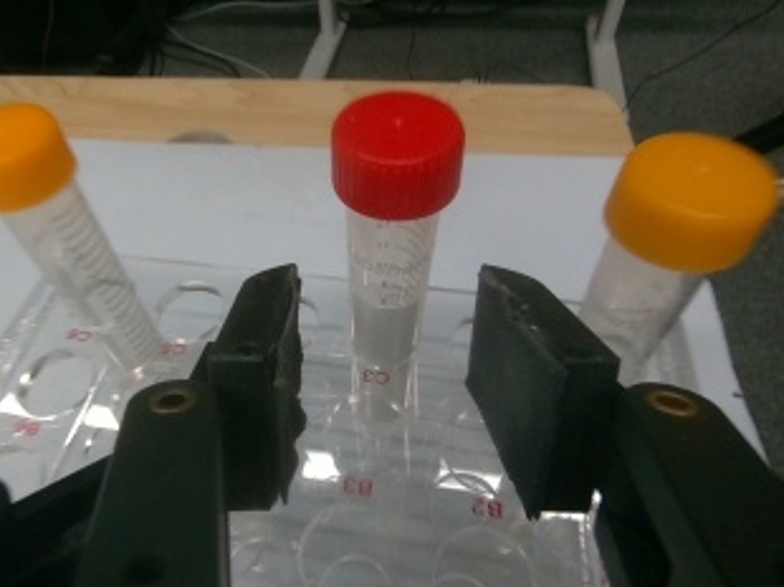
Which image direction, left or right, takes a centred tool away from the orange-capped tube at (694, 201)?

left

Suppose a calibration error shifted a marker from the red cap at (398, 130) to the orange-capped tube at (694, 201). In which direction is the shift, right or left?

right

